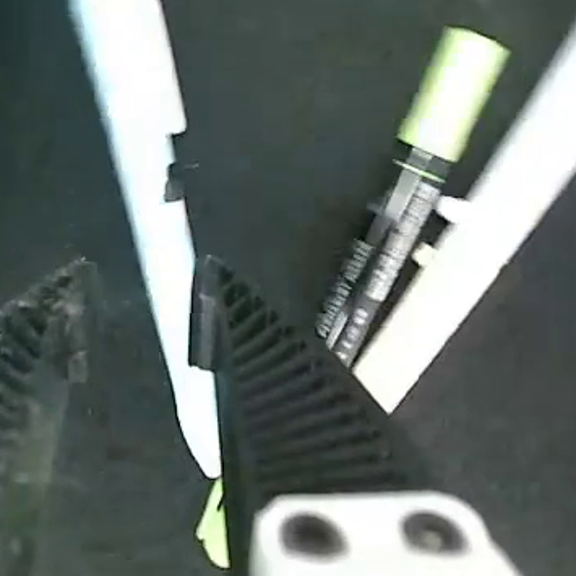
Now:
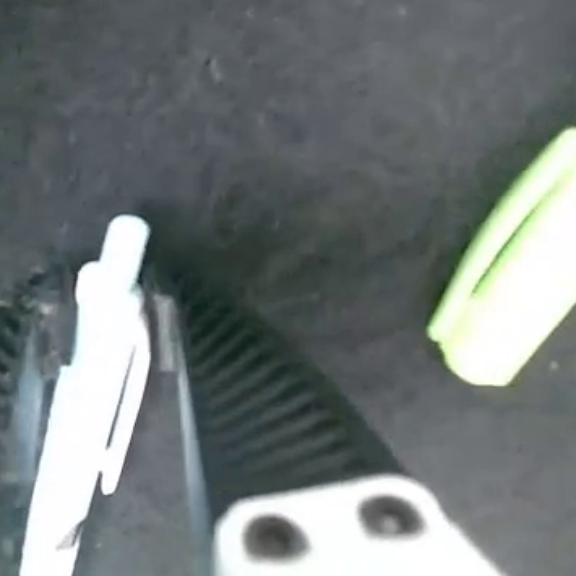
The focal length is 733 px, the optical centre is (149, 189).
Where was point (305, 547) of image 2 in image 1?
on the gripper
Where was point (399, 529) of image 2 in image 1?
on the gripper
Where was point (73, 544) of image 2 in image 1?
out of view
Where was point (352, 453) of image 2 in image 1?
on the gripper
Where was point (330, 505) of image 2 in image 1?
on the gripper
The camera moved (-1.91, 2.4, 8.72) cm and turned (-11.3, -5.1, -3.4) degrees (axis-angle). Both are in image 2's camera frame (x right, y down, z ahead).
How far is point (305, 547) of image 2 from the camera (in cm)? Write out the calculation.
In image 1: it moves with the camera, so can't triangulate
Depth: about 7.5 cm
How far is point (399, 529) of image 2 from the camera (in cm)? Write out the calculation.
In image 1: it moves with the camera, so can't triangulate
Depth: about 7.7 cm
